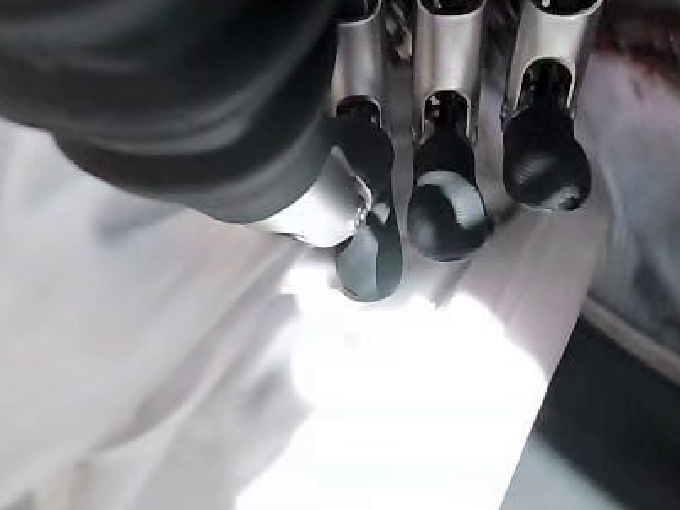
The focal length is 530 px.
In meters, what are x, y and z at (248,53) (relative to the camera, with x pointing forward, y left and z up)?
(0.059, 0.010, 0.022)

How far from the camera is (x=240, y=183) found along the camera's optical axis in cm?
7.3

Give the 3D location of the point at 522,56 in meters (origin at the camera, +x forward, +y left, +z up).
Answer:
(0.116, -0.040, 0.044)

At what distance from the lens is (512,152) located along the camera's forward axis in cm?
11.9

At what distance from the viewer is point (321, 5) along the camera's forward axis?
6.2cm

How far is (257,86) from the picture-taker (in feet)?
0.20

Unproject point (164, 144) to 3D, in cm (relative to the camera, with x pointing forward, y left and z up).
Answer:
(6.4, 2.1, 1.3)

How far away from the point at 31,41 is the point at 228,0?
1.8 cm

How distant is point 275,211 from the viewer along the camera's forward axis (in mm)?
85

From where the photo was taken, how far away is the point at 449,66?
0.409 feet

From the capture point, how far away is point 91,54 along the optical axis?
0.05 m

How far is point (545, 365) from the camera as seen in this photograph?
0.13 metres

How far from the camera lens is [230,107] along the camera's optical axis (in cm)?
6.2

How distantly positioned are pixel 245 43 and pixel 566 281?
10.9cm
